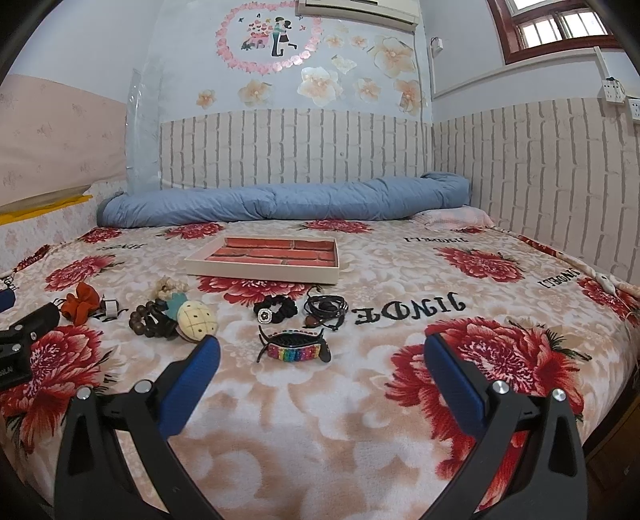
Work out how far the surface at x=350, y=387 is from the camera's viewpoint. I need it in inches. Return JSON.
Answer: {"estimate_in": 8.7}
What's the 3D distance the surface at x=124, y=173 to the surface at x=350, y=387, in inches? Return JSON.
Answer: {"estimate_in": 68.1}
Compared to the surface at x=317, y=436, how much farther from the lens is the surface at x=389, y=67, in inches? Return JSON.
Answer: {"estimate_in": 42.3}
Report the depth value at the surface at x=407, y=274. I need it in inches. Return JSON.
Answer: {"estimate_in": 20.1}
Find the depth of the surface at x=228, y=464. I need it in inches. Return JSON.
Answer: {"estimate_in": 5.0}
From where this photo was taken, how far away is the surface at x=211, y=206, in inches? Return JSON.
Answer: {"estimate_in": 39.8}
